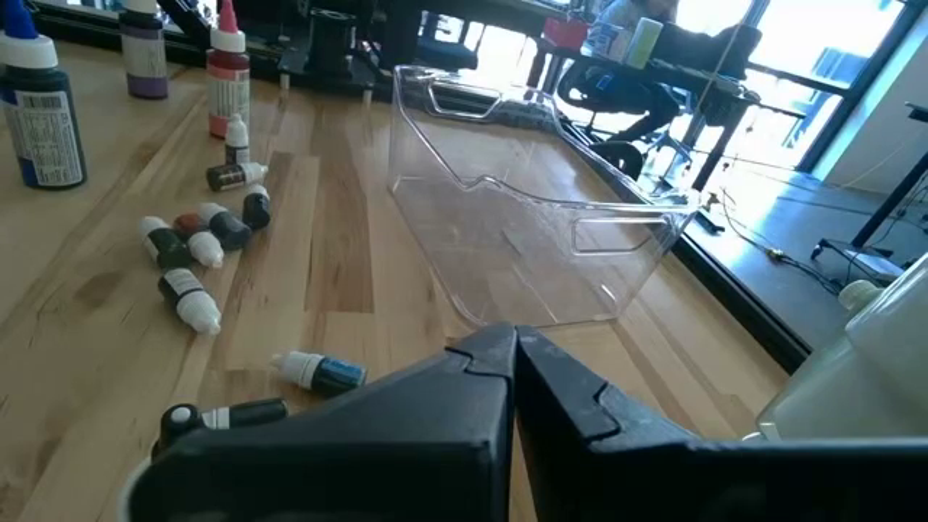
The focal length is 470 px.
Suppose this picture is shown in a mirrored, selfie-style preview. Does the red-capped bottle near <226, 57> appear on the left or right side of the blue-tipped bottle near <34, 80>?
Options: left | right
left
Would a sideways shift to the camera's left take the gripper away from or toward the red-capped bottle near <226, 57>?
Options: toward | away from
toward
If a photographer sorted just the red-capped bottle near <226, 57> and the blue-tipped bottle near <34, 80> into near and far layers, would the blue-tipped bottle near <34, 80> go in the foreground or the background?
Options: the foreground | the background
the foreground
A laser rangefinder at the camera fires one pulse that strikes both the blue-tipped bottle near <34, 80> and the red-capped bottle near <226, 57>. Does the reflection off the blue-tipped bottle near <34, 80> come back later?
Options: no | yes
no
